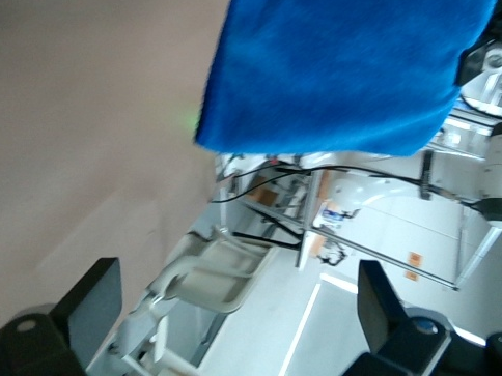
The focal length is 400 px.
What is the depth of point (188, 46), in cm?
74.2
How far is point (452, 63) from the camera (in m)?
0.206
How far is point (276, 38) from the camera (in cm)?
19.3
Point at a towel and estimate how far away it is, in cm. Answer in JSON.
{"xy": [352, 21], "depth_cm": 19.4}
